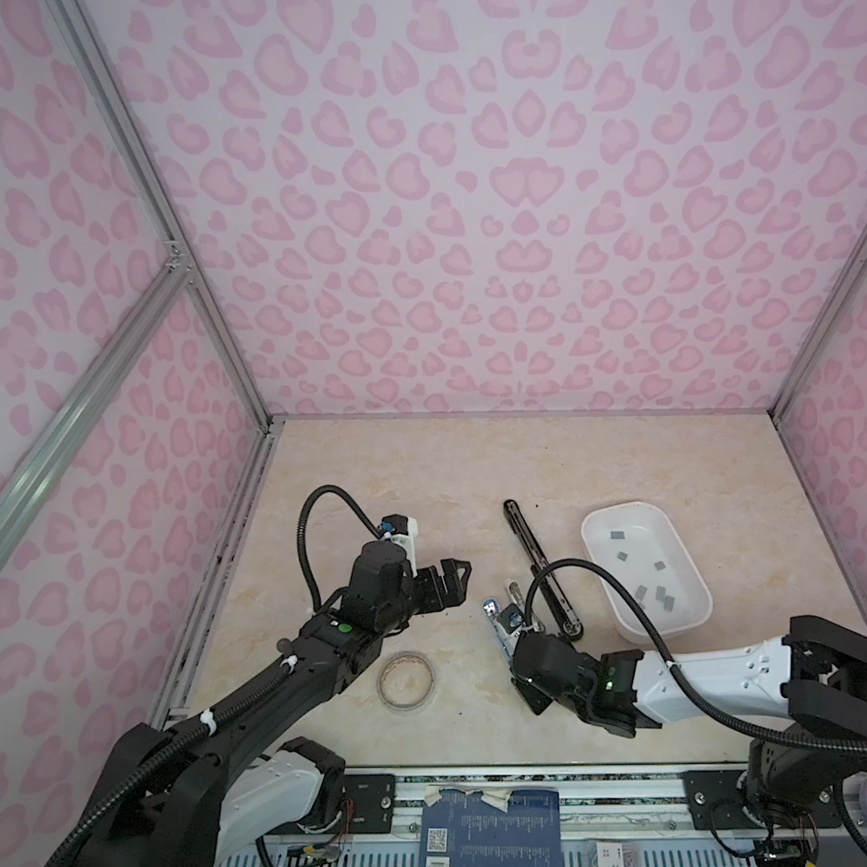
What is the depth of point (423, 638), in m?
0.91
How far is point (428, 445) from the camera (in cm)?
118.4
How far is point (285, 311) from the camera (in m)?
1.06
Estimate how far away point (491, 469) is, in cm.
113.7
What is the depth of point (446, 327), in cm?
109.5
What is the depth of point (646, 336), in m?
1.11
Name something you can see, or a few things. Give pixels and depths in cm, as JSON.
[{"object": "black stapler", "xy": [511, 510], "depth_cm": 103.9}, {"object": "clear tape roll", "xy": [406, 681], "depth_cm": 86.0}]
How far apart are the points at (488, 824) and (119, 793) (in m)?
0.48
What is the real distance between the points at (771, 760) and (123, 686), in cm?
91.0
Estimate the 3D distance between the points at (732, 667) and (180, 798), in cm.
47.8
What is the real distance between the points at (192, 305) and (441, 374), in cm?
49.2
